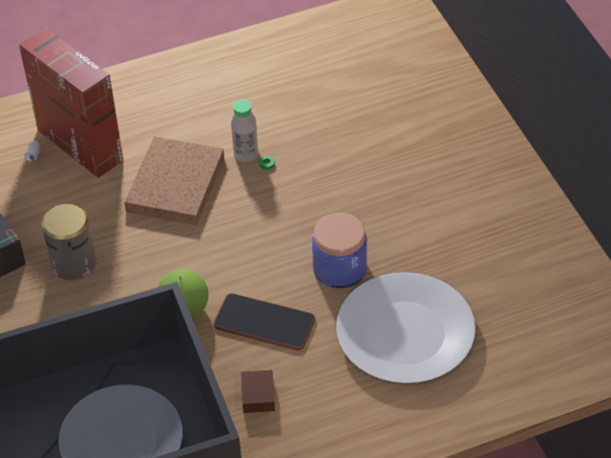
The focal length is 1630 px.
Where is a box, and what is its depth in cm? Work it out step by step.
Position in the image: (72, 101)
Edges: (59, 37), (88, 170)
Span in the image = sqrt((88 - 59)^2 + (170 - 37)^2) = 136 px
Physical span ≈ 23.3 cm
Depth = focal length * physical span / span in the image = 1630 * 23.3 / 136 = 279.3 cm
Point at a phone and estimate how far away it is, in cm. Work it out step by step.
Position in the image: (264, 322)
Edges: (220, 310), (309, 333)
Span in the image = sqrt((309 - 220)^2 + (333 - 310)^2) = 92 px
Physical span ≈ 14.9 cm
Depth = focal length * physical span / span in the image = 1630 * 14.9 / 92 = 264.0 cm
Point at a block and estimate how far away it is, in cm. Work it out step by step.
Position in the image: (258, 391)
Edges: (256, 371), (259, 411)
Span in the image = sqrt((259 - 256)^2 + (411 - 371)^2) = 40 px
Physical span ≈ 6.2 cm
Depth = focal length * physical span / span in the image = 1630 * 6.2 / 40 = 252.7 cm
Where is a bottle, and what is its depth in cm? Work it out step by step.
Position in the image: (243, 132)
Edges: (231, 131), (256, 129)
Span in the image = sqrt((256 - 231)^2 + (131 - 129)^2) = 25 px
Physical span ≈ 4.2 cm
Depth = focal length * physical span / span in the image = 1630 * 4.2 / 25 = 273.8 cm
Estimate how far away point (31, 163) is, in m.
2.782
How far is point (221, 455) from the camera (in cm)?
229.1
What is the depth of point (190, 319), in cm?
241.2
